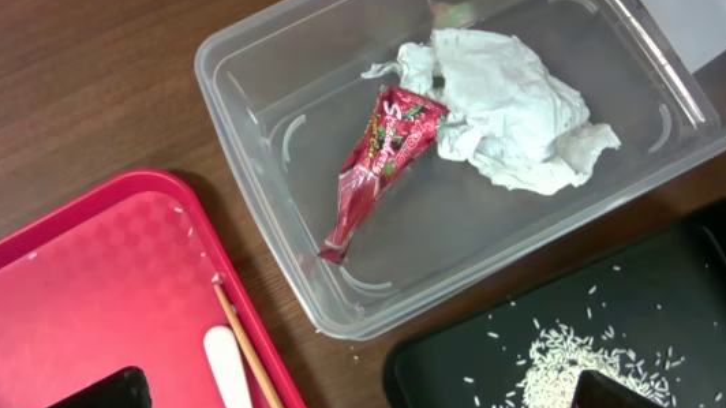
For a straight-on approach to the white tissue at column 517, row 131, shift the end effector 0.10 meters to the right and 0.01 meters up.
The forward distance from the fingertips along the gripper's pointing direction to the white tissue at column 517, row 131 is 0.20 meters.
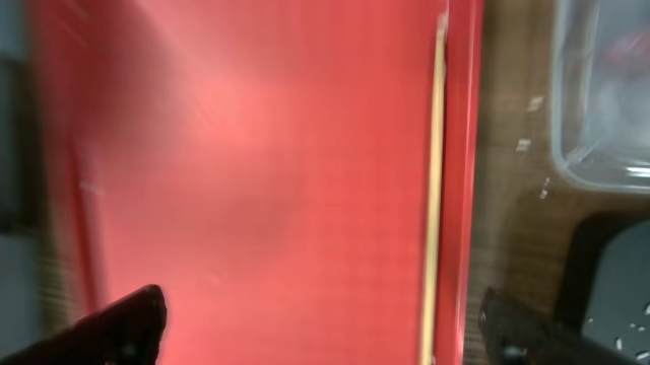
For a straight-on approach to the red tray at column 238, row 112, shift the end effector 0.06 meters to the left and 0.02 meters up.
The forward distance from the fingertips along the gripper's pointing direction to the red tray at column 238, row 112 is 0.15 meters.
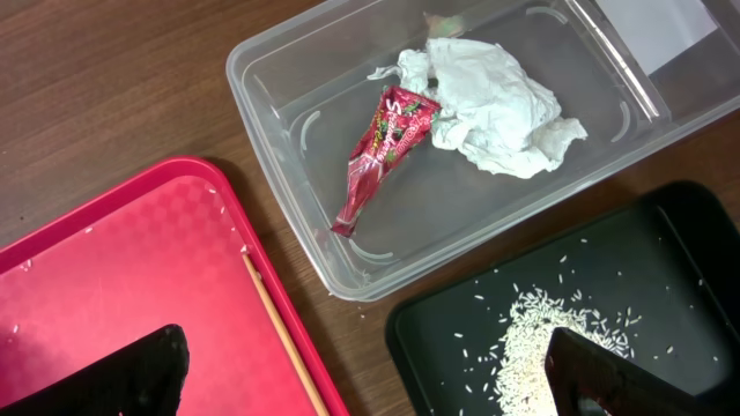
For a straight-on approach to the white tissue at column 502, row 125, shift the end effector 0.10 meters to the right and 0.01 meters up.
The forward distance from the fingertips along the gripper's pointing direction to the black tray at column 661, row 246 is 0.20 meters.
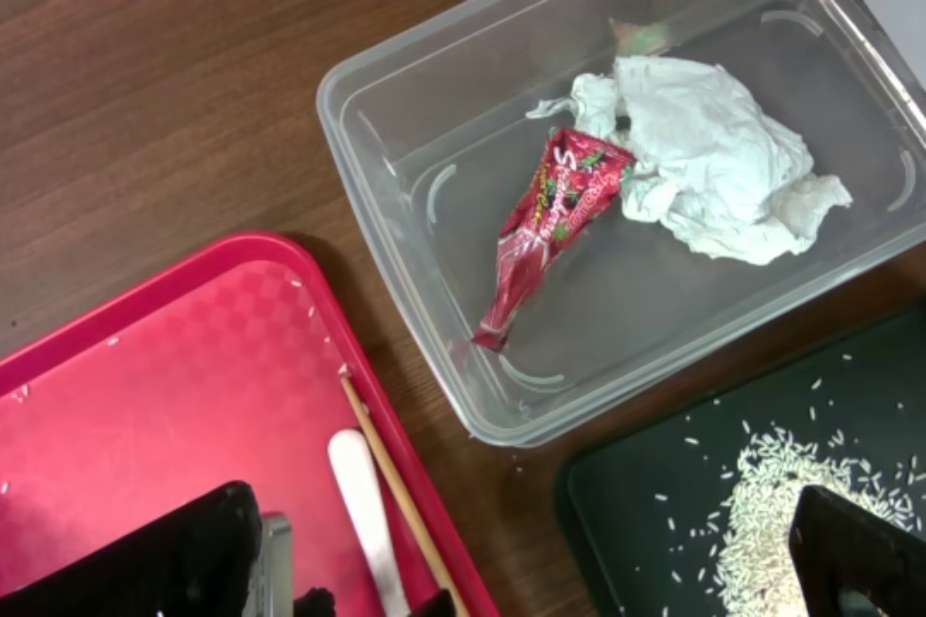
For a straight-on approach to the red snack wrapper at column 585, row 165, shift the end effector 0.03 meters to the right and 0.01 meters up.
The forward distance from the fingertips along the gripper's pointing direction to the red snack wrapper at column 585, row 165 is 0.25 meters.
